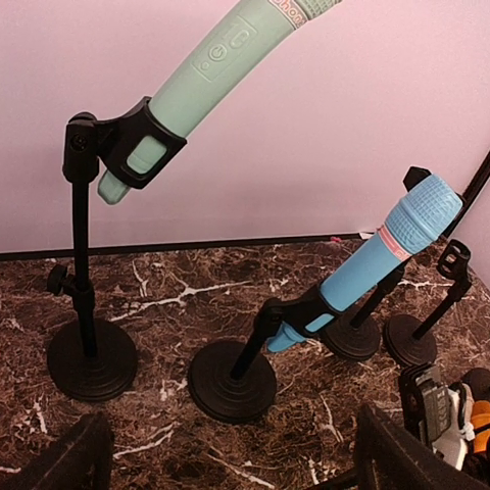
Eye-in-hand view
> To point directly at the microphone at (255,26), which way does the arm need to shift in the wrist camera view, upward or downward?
up
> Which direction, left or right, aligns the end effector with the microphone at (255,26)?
right
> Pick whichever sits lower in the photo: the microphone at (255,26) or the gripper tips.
the gripper tips
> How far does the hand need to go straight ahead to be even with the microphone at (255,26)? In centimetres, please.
12.8
